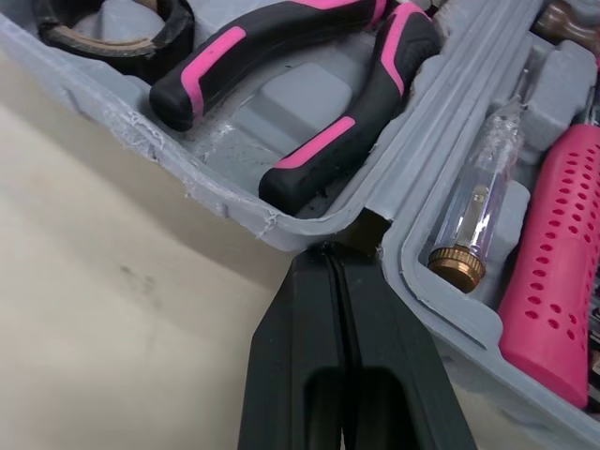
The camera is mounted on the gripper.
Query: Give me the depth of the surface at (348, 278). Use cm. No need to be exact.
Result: Somewhere near 7 cm.
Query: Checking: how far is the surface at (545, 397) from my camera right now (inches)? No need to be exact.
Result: Depth: 3 in.
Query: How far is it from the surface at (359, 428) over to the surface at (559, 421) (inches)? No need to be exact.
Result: Around 2 in, point to point.
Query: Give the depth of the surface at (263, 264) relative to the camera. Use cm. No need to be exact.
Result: I'd say 10 cm.
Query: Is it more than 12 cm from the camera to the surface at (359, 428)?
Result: No.
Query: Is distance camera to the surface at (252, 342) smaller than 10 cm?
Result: Yes.
